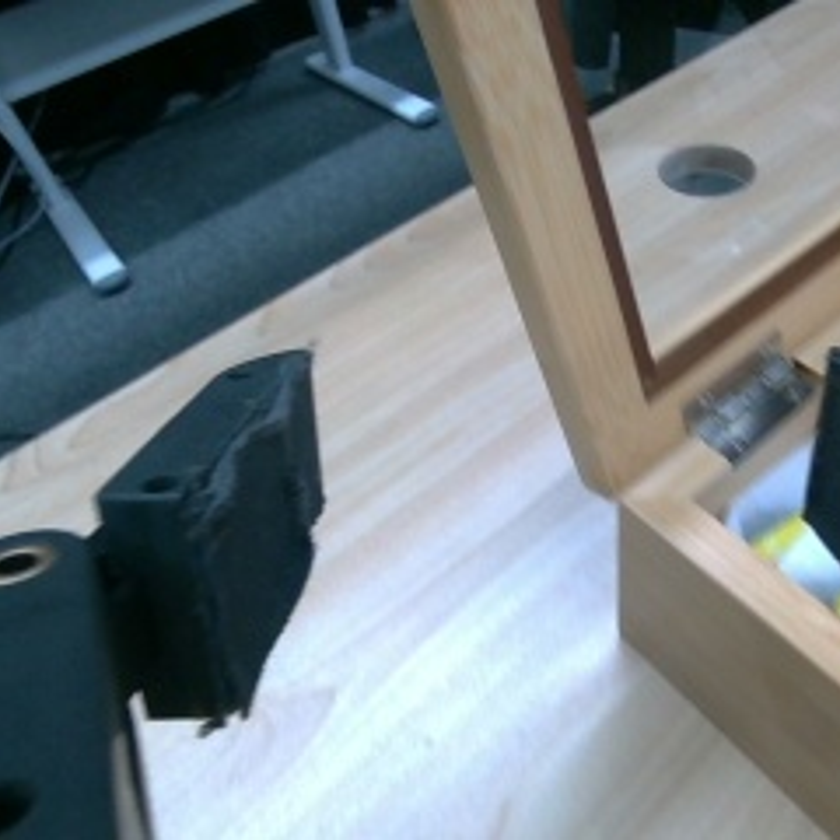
<question>Does the hinge at (764, 390) surpass 0.008 metres in width?</question>
<answer>Yes.</answer>
<question>Tell me the distance from the viewpoint to the hinge at (764, 390).</question>
<answer>0.201 metres.</answer>
